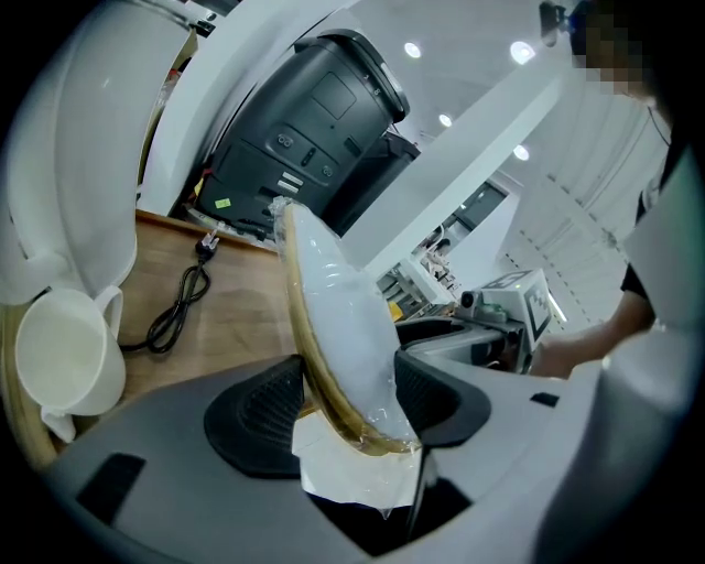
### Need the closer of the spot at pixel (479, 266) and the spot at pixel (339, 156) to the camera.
the spot at pixel (339, 156)

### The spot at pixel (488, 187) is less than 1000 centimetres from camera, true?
yes

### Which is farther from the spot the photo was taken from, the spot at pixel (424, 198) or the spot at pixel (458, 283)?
the spot at pixel (458, 283)

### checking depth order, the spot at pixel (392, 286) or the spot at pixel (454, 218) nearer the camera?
the spot at pixel (392, 286)

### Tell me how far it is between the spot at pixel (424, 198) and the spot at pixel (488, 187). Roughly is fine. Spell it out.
six hundred ninety-five centimetres

